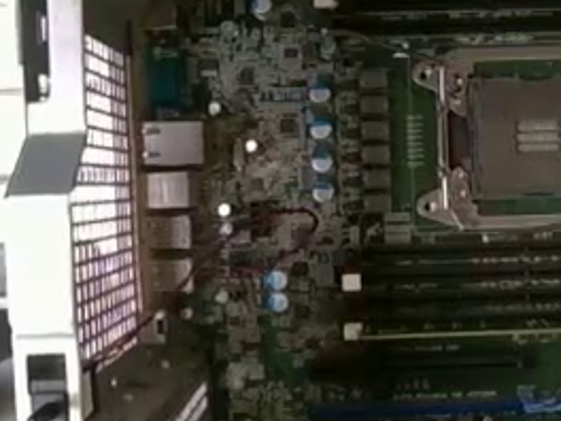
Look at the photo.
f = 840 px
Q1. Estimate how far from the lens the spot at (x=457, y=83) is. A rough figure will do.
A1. about 34 centimeters

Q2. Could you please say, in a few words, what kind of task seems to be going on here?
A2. Computer hardware assembly or servicing

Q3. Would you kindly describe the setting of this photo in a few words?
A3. Inside an open computer case

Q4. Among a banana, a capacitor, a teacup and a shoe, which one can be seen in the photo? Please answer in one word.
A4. Capacitor

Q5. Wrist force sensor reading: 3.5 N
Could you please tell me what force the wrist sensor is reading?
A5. The wrist force sensor is reading 3.5 N.

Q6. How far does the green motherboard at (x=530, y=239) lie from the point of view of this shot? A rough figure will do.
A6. about 35 centimeters

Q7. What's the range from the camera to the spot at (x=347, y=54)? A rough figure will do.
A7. about 35 centimeters

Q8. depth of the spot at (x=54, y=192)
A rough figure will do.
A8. about 21 centimeters

